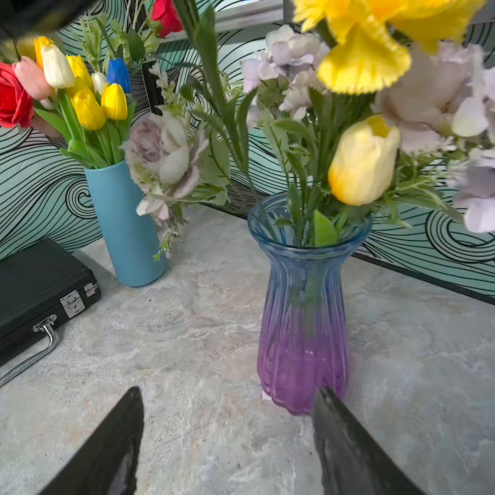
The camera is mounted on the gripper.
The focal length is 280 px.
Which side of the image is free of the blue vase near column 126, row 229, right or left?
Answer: right
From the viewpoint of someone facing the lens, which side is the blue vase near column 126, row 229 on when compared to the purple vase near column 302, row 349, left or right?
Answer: right
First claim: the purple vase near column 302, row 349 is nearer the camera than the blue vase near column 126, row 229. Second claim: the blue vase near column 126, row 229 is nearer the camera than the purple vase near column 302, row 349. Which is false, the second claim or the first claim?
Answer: the second claim
